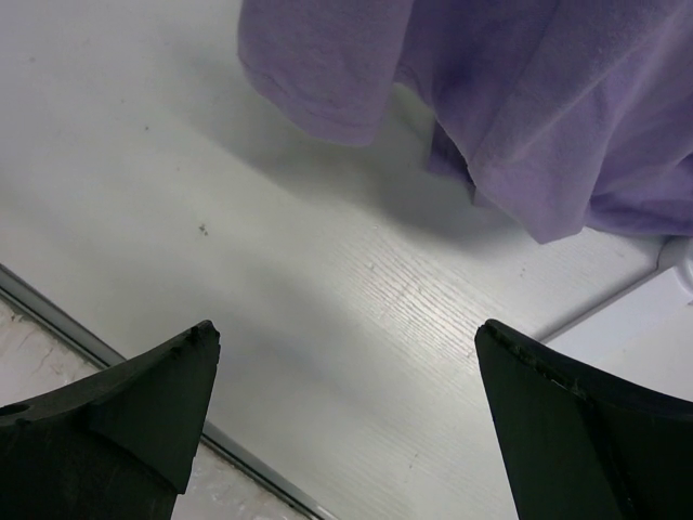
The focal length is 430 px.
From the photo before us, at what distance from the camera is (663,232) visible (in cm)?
32.0

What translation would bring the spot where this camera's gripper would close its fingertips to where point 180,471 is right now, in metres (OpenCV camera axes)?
(-0.045, 0.033, -0.034)

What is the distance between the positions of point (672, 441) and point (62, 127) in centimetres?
42.8

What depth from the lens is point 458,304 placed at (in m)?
0.34

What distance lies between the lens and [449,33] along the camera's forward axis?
0.16 m

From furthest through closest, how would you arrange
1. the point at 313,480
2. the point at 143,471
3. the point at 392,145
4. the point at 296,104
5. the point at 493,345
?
the point at 392,145, the point at 313,480, the point at 296,104, the point at 493,345, the point at 143,471

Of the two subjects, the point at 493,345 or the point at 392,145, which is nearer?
the point at 493,345

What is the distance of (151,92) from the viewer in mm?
352

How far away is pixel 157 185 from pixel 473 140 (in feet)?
0.88

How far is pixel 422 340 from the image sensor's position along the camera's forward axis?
0.33 m

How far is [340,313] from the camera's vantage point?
33.4 cm

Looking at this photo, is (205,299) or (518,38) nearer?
(518,38)

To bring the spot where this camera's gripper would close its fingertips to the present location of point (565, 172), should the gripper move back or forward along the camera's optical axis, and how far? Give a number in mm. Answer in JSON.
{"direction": "forward", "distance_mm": 30}

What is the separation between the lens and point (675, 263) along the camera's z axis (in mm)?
319

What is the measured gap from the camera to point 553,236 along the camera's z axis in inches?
9.18

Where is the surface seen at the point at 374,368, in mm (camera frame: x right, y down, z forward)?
(17, 82, 329)

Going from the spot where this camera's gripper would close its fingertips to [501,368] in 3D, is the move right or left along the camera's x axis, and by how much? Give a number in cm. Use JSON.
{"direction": "right", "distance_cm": 4.6}

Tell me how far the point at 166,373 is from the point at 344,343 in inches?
9.13

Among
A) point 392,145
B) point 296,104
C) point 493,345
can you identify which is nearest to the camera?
point 493,345

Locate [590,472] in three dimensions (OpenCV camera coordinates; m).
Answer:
(0.045, 0.039, 0.078)

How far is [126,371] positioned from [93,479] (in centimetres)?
2.7

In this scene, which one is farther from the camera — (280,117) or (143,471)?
(280,117)

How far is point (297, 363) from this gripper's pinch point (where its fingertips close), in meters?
0.19

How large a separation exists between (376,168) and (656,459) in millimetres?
305

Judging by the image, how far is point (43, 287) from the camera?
1.097 ft

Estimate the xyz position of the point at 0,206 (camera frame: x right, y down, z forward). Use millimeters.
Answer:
(-284, -46, 341)
